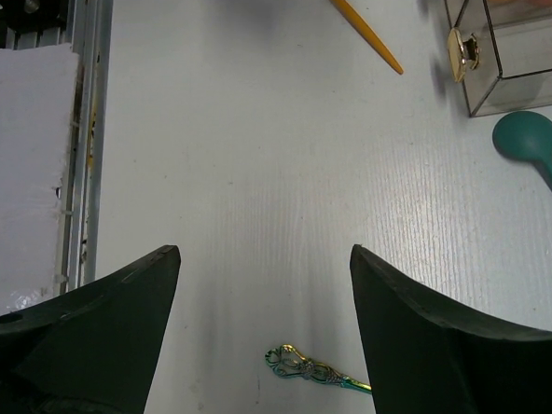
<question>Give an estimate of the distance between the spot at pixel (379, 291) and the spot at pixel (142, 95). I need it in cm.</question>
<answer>33.9 cm</answer>
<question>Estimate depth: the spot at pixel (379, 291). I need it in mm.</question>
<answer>110 mm</answer>
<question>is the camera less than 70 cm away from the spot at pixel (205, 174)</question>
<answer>yes</answer>
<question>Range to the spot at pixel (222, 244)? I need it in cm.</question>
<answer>32.1 cm</answer>
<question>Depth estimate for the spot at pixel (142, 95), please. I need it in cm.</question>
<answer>37.1 cm</answer>
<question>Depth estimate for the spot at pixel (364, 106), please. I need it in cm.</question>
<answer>32.0 cm</answer>
